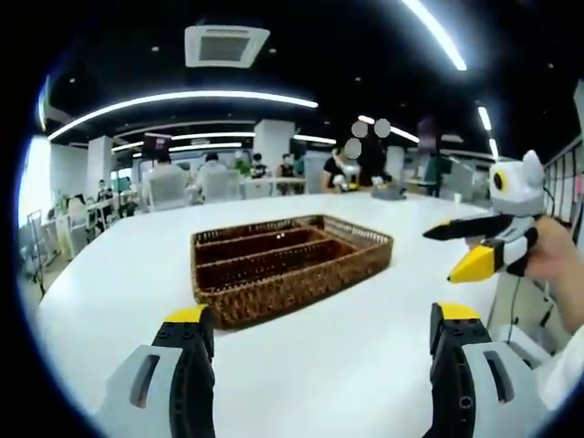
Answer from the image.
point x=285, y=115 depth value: 4.0 metres.
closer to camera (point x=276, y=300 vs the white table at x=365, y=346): The white table at x=365, y=346.
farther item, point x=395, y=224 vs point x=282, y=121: Point x=282, y=121.
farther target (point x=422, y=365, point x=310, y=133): Point x=310, y=133.
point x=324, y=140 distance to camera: 4.4 metres.
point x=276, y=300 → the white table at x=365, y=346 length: 0.1 metres.
